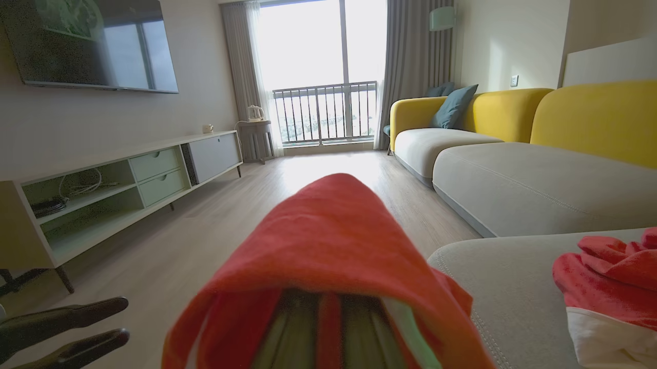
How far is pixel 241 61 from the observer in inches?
130.23

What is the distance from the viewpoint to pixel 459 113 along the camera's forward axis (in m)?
2.246

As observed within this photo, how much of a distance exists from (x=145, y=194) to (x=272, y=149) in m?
2.071

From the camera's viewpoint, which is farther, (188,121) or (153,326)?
(188,121)

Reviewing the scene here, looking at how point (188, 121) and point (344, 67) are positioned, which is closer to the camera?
point (188, 121)

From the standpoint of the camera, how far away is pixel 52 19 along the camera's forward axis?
48.42 inches

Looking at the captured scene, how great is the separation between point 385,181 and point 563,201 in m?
1.470

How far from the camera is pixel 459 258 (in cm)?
46.8

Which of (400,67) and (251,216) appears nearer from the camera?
(251,216)

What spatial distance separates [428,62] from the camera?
3.293 meters

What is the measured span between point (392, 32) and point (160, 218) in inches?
130.74

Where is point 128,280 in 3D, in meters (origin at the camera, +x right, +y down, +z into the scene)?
(-0.883, 0.429, 1.097)

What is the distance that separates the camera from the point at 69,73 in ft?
4.289

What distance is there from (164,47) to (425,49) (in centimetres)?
294.4

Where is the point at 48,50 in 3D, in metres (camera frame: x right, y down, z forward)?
(-1.422, -0.680, 1.208)

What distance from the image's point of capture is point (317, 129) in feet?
12.475

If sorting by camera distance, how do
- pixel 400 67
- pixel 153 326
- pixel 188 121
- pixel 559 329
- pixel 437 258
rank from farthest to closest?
1. pixel 400 67
2. pixel 188 121
3. pixel 153 326
4. pixel 437 258
5. pixel 559 329

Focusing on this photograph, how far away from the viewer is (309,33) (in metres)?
3.545

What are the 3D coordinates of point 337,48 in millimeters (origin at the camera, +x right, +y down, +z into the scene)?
(142, -1926, 3582)

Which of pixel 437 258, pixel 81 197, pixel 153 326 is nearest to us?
pixel 437 258

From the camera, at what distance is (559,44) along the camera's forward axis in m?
1.595

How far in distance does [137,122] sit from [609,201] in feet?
8.130

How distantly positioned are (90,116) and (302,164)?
6.345 feet
